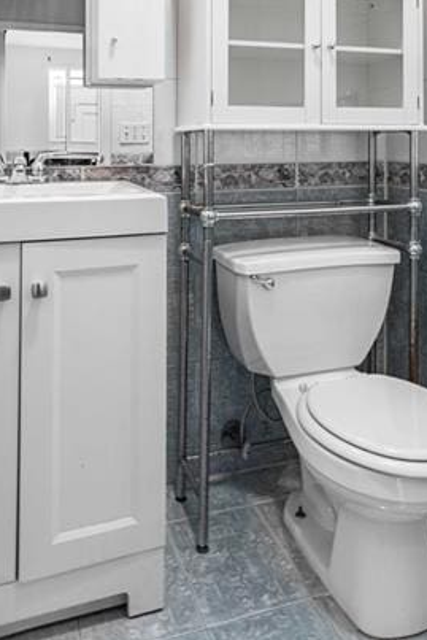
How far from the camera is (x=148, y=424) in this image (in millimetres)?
1379

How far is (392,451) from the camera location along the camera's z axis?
130 cm

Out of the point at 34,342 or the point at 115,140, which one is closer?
the point at 34,342

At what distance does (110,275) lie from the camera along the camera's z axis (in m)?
1.30

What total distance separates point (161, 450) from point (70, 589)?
0.34 m

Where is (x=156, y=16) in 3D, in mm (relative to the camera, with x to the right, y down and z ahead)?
(-148, -783, 1573)

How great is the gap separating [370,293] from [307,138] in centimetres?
54

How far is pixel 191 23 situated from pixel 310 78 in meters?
0.35

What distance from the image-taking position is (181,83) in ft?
5.74

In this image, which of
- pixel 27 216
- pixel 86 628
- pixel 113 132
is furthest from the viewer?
pixel 113 132

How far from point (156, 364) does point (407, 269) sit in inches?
38.5

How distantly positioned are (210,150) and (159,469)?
77cm

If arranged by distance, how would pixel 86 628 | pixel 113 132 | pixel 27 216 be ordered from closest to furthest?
1. pixel 27 216
2. pixel 86 628
3. pixel 113 132

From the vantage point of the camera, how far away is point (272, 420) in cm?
207

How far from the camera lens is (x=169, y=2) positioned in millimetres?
1740

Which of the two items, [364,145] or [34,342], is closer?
[34,342]

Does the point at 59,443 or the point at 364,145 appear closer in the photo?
the point at 59,443

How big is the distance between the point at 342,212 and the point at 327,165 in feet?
0.97

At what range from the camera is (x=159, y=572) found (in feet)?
4.79

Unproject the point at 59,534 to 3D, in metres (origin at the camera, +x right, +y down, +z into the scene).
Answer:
(-0.32, 0.43, 1.34)

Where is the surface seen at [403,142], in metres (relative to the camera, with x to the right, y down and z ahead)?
(0.59, -0.55, 1.96)

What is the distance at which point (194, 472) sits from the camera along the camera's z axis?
76.7 inches

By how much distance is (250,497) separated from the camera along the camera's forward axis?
6.36ft
